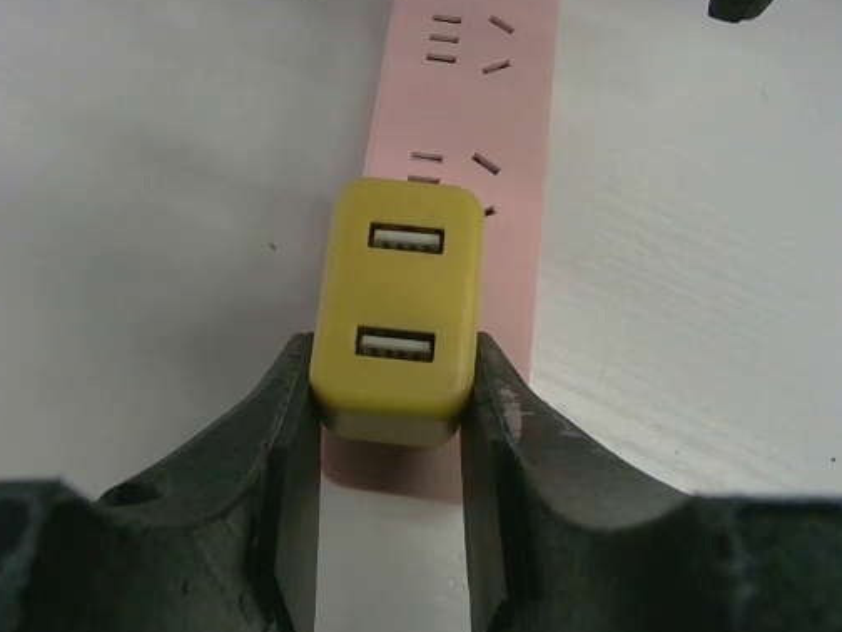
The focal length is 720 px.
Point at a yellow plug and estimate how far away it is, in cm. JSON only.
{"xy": [396, 323], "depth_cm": 11.3}
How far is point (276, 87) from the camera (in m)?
0.209
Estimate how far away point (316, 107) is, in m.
0.208
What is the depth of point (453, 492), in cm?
14.8
